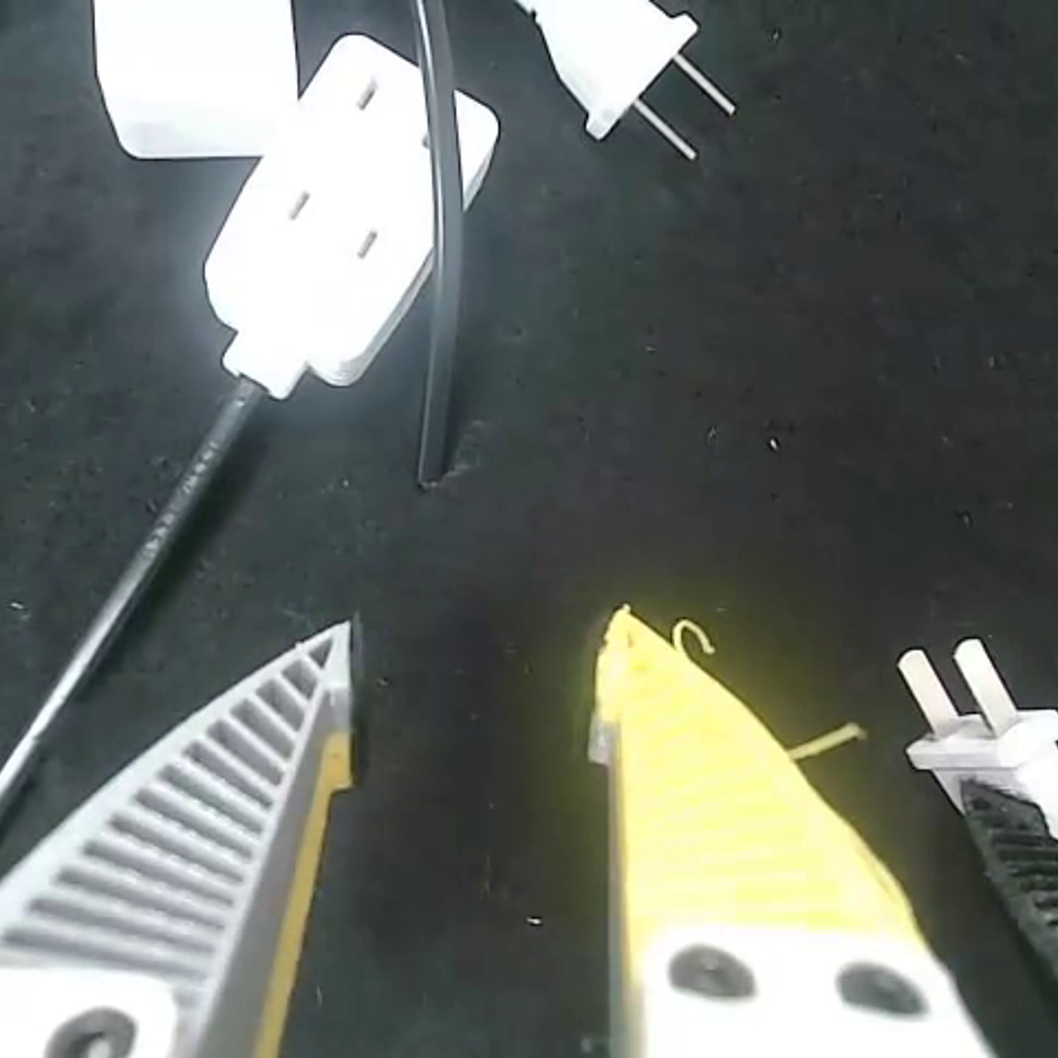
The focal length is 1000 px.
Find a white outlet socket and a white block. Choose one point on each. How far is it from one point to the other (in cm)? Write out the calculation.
White outlet socket: at (347, 210), depth ~ 15.0 cm
White block: at (192, 67), depth ~ 15.1 cm
Offset in the image plane ~ 3.2 cm
Depth offset = 15.1 - 15.0 = 0.1 cm
Total distance = sqrt(offset in the image plane**2 + depth offset**2) = sqrt(3.2**2 + 0.1**2) = 3.2 cm
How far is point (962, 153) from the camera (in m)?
0.194
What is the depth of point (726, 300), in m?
0.181
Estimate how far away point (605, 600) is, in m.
0.170
